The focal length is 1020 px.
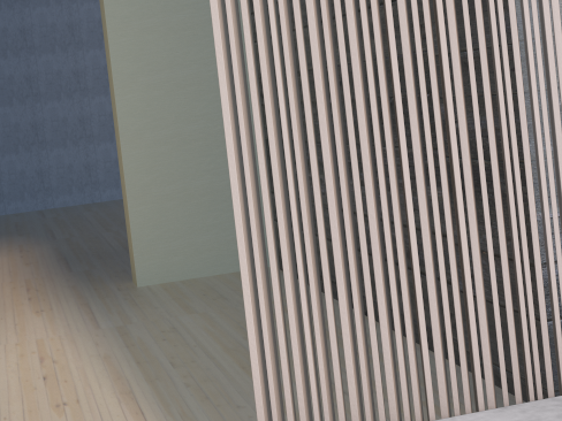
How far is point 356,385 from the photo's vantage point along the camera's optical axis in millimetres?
2282

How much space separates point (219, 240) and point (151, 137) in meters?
0.70

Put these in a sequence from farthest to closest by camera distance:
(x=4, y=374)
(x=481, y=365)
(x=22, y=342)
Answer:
1. (x=22, y=342)
2. (x=4, y=374)
3. (x=481, y=365)

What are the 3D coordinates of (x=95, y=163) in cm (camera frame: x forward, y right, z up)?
(1076, -198, 49)

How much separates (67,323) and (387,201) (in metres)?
3.00

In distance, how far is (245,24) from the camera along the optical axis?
213 centimetres

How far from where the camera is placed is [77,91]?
1064 centimetres

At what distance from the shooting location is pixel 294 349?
87.6 inches

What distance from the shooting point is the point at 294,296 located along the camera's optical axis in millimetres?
2228

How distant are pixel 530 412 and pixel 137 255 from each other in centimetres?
364

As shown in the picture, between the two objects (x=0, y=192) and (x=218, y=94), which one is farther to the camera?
(x=0, y=192)

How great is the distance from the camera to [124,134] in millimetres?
5598

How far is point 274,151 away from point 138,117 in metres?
3.54

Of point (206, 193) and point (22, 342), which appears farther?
point (206, 193)

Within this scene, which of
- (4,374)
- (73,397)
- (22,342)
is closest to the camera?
(73,397)

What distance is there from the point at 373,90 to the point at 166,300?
320 centimetres

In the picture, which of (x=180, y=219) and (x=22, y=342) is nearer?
(x=22, y=342)

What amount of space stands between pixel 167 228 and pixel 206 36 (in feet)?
3.61

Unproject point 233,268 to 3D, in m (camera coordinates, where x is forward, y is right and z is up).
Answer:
(5.84, -0.27, -0.33)

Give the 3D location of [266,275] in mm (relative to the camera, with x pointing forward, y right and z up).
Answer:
(2229, -32, -140)

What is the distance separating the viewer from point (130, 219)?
5.65m

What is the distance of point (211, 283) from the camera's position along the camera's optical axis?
5.58 meters

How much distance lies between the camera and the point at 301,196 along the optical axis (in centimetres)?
220
